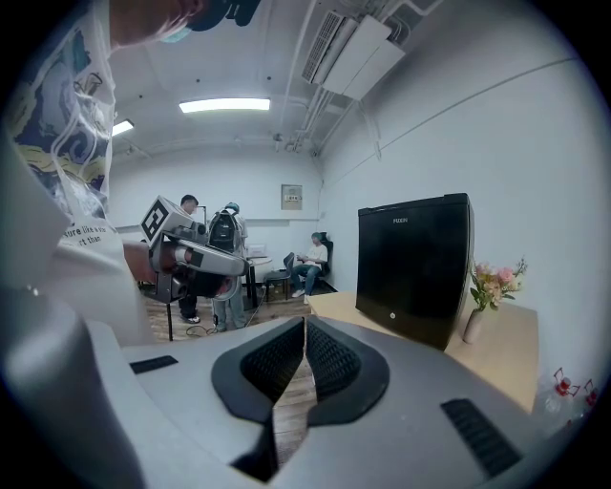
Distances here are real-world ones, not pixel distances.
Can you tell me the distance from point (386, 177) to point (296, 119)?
1.94 meters

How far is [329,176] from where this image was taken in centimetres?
272.8

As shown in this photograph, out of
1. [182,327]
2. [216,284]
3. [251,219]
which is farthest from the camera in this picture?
[251,219]

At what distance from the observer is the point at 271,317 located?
185.0 cm

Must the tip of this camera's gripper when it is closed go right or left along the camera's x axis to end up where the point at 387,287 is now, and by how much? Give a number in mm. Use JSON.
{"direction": "right", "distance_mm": 303}

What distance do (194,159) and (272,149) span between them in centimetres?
176.8

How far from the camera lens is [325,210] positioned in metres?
3.04

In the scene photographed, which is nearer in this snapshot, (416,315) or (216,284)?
(216,284)

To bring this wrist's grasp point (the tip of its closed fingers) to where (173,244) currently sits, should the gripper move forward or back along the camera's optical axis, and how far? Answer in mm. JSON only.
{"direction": "forward", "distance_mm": 59}

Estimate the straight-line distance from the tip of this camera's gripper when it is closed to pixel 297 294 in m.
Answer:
2.58

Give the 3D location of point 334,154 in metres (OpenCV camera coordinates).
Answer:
(0.513, -1.747, 2.464)

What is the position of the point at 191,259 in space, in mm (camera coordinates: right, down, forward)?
(-158, 19, 165)

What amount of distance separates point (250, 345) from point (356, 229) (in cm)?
212.9

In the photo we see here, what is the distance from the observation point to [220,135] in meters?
2.21

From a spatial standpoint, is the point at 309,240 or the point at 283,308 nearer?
the point at 283,308

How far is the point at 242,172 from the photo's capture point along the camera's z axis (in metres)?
2.71

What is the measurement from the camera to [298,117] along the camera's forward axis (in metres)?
2.04

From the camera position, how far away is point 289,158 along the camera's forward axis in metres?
2.94

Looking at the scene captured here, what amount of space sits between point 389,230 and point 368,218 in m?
0.11

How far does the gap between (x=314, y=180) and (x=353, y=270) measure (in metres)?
2.19

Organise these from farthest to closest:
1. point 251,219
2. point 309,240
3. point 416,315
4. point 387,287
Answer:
1. point 309,240
2. point 251,219
3. point 387,287
4. point 416,315

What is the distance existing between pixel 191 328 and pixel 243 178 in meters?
2.81

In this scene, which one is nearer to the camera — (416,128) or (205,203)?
(416,128)

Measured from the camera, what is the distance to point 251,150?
106.65 inches

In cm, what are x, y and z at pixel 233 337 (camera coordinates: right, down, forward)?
(-4.1, 5.1, 6.6)

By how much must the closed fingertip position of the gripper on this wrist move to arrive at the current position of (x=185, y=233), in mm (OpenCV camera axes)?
(-189, -72, 85)

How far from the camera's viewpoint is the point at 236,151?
2.62 m
